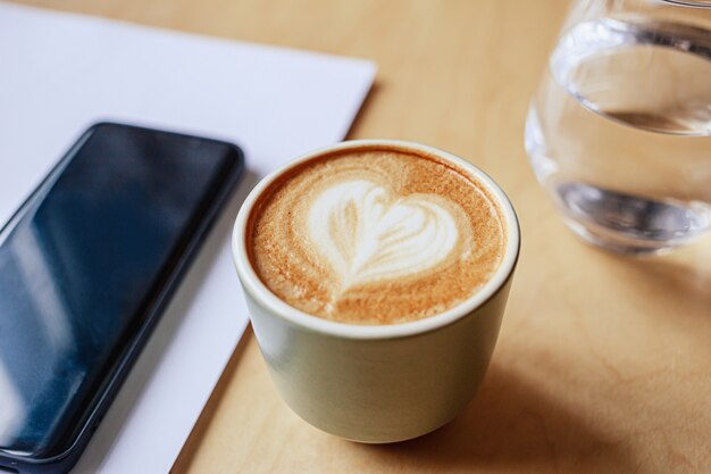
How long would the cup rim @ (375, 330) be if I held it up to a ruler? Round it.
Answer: 9 cm
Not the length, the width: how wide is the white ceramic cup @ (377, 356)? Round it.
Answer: 10 cm
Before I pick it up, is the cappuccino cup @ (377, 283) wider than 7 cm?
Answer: yes
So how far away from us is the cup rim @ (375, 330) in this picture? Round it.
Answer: 34 cm
